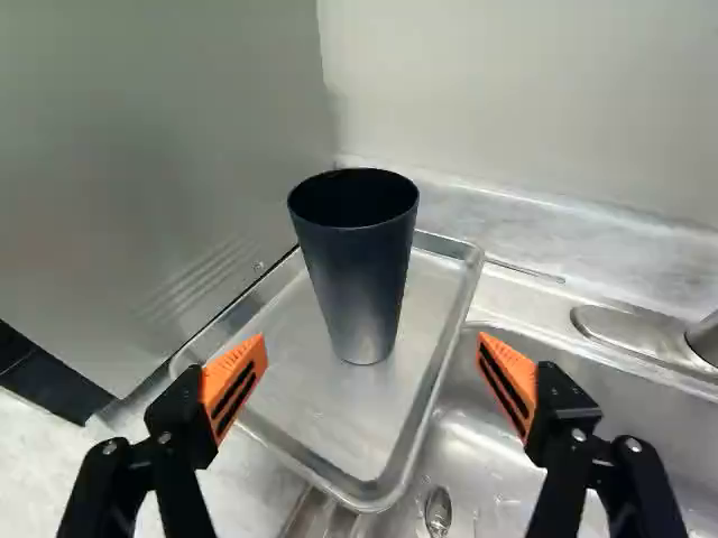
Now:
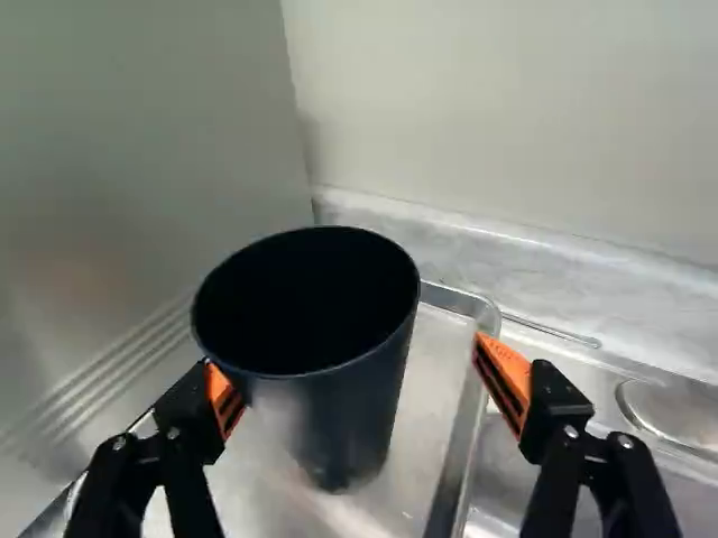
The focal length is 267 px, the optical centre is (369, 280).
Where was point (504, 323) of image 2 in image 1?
[486, 264]
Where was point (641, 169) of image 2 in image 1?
[599, 133]
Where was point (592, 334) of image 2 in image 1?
[560, 273]
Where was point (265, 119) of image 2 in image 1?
[300, 93]
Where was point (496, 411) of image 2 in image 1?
[476, 324]
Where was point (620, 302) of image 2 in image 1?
[583, 245]
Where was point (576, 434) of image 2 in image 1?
on the gripper
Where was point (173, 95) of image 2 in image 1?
[244, 75]
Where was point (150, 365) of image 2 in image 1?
[222, 279]
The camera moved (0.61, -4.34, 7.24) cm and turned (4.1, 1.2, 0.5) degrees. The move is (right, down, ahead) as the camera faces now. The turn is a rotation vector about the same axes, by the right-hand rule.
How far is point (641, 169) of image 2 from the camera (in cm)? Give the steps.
Same point in image 1: (599, 133)
Lens distortion: too large to triangulate
Estimated depth: about 21.9 cm
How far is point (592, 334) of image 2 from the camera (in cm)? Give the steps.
Same point in image 1: (560, 273)
Lens distortion: small
Corrected for the turn = (560, 273) rotated by (-4.1, -1.2, -0.5) degrees = (552, 290)
Parallax in y = 290 - 334 = -44 px
Pixels from centre = 290 - 280 = 10 px
Depth = (focal length * move down - pixels from centre * move ahead) / parallax = (267 * (-4.34) - 10 * 7.24) / (-44) = (-1158.78 - 72.4) / (-44) = -1231.18 / (-44) = 28.0 cm
